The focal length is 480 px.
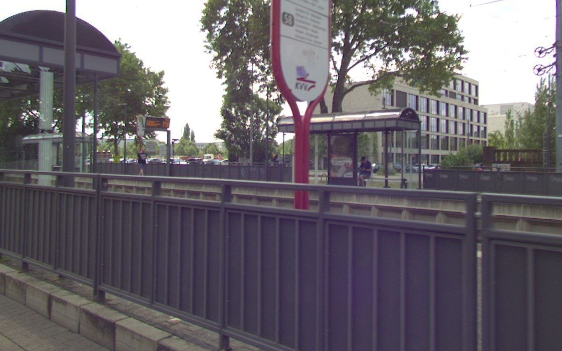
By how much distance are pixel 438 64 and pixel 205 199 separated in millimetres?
20241

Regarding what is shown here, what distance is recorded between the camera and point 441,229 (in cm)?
1200

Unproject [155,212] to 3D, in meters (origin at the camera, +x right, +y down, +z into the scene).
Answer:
(-2.32, 0.67, 8.81)

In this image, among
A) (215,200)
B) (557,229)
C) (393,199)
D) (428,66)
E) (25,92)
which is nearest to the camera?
(25,92)

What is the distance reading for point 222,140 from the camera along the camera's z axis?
5242 cm

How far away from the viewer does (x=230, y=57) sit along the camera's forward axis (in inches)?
1117

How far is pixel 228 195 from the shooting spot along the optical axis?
721 inches

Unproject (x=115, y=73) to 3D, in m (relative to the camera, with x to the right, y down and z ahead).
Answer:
(-2.39, -1.44, 6.77)

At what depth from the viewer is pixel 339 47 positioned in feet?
107

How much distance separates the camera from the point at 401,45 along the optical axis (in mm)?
27242

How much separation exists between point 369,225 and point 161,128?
1753cm

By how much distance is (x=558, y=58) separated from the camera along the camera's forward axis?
22.8 metres

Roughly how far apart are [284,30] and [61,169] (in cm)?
248

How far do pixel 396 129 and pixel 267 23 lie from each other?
16552 millimetres

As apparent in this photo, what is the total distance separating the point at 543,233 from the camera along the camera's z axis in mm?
11266

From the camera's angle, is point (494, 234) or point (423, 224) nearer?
point (494, 234)

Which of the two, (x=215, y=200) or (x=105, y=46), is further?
(x=215, y=200)

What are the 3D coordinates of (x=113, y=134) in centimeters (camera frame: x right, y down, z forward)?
(-1688, -404, 4738)

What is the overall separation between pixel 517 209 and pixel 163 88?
4481 cm

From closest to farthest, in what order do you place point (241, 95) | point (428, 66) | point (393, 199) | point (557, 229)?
1. point (557, 229)
2. point (393, 199)
3. point (428, 66)
4. point (241, 95)

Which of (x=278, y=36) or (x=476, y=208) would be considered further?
(x=476, y=208)

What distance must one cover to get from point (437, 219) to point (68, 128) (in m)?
10.7

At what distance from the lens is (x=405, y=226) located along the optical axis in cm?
1248
